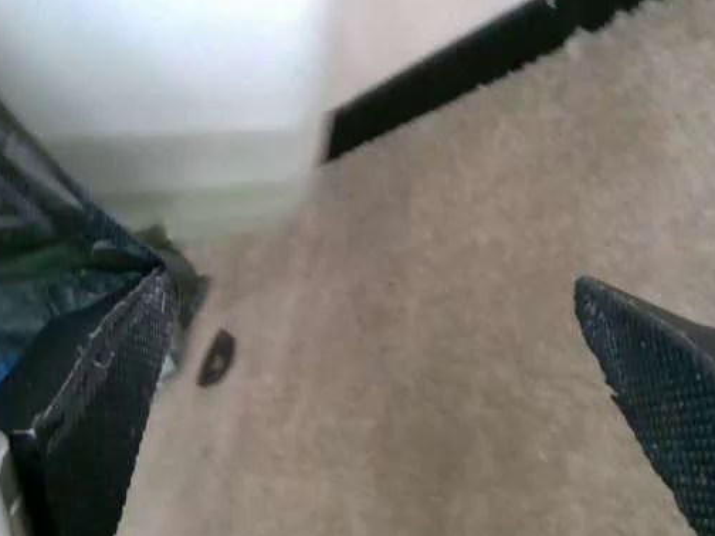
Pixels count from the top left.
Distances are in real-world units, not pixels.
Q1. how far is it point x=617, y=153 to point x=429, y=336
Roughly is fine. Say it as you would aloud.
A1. nineteen centimetres

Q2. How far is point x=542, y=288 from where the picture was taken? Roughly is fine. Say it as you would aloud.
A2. thirty-nine centimetres

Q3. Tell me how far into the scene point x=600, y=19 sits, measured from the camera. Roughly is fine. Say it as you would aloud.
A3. forty-six centimetres

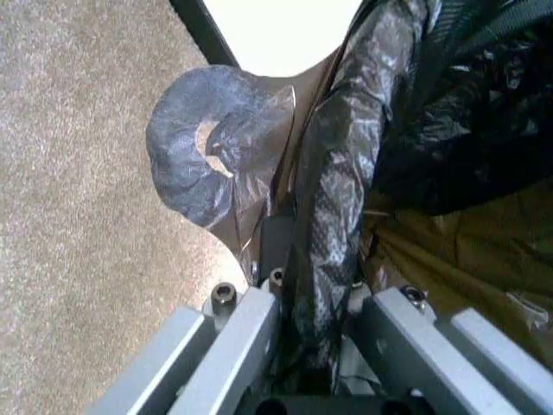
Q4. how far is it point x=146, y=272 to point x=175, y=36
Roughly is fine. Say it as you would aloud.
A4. twenty-eight centimetres

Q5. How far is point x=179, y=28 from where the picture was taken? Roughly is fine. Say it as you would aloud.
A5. forty-five centimetres

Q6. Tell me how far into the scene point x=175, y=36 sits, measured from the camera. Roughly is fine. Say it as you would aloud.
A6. forty-four centimetres

